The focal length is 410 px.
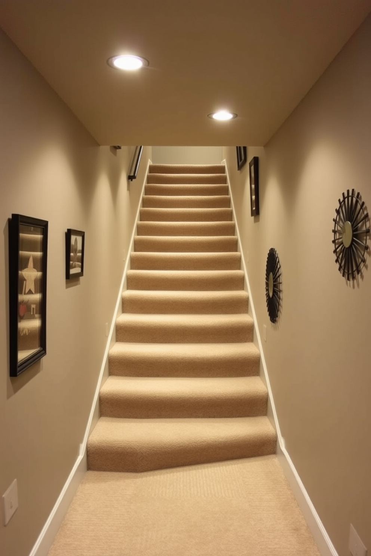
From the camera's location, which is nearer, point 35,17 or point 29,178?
point 35,17

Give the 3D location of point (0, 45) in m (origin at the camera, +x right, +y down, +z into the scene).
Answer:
(-0.64, -0.80, 1.41)

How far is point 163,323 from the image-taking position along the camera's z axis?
12.0 ft

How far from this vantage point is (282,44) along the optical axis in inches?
60.5

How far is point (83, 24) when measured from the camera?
54.9 inches

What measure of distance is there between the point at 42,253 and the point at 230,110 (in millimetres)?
1265

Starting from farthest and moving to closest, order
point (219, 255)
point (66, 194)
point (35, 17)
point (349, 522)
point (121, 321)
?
point (219, 255)
point (121, 321)
point (66, 194)
point (349, 522)
point (35, 17)

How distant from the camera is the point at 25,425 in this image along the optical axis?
168cm

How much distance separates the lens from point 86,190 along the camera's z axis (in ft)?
8.63

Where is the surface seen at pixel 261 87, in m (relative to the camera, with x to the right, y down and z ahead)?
(0.36, -0.90, 1.95)

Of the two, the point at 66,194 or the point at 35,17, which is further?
the point at 66,194

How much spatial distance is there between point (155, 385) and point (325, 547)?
161 cm

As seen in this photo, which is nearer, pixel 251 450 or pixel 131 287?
pixel 251 450

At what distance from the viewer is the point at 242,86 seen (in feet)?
6.32

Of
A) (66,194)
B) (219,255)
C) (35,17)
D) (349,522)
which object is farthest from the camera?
(219,255)

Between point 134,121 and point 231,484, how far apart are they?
2269mm

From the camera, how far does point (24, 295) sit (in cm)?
161

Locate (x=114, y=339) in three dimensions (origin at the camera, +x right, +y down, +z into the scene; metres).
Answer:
(-0.62, 0.53, 3.59)

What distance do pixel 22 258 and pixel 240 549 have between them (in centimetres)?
169

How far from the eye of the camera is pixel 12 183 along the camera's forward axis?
153 cm

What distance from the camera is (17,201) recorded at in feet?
5.17

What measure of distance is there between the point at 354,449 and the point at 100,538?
1344 millimetres

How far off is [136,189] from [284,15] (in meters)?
3.61
